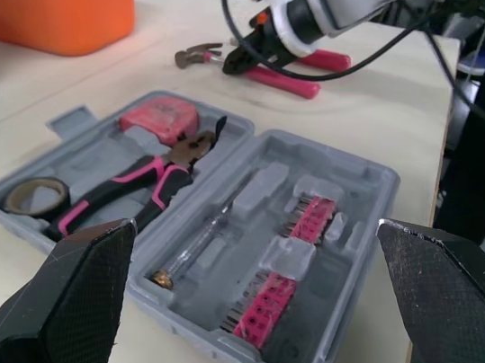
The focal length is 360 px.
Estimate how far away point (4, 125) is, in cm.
33.9
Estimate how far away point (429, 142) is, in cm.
35.0
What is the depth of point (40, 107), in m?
0.364
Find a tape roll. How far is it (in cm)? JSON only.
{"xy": [19, 201], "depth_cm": 24.9}
